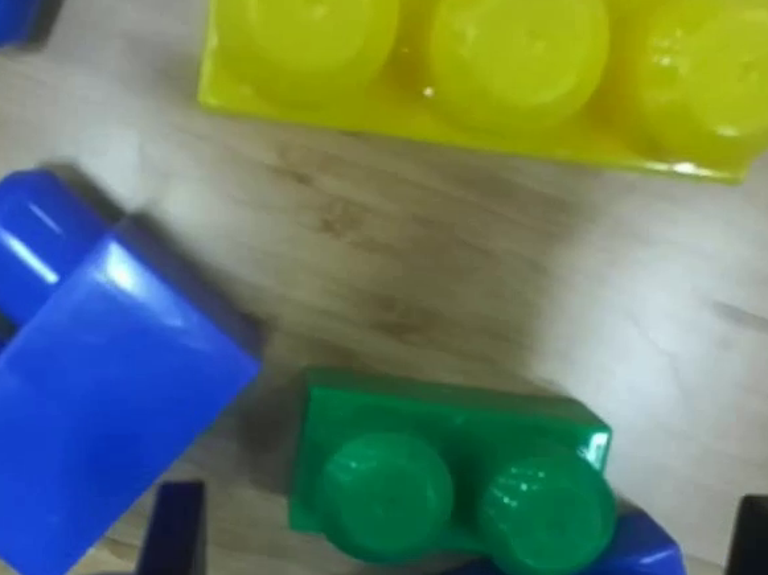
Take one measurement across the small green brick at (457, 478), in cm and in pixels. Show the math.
True size ~ 6.1 cm
Edges: (292, 458), (615, 498)
Size in the image = sqrt((615 - 292)**2 + (498 - 458)**2) = 325 px
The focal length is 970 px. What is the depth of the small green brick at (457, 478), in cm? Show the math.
Distance = focal length * true size / size in the image = 970 * 6.1 / 325 = 18.2 cm
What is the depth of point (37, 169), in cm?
17.9
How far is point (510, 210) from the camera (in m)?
0.201
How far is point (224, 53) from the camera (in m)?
0.144
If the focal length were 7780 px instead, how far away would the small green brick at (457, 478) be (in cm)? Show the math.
Distance = focal length * true size / size in the image = 7780 * 6.1 / 325 = 146.0 cm
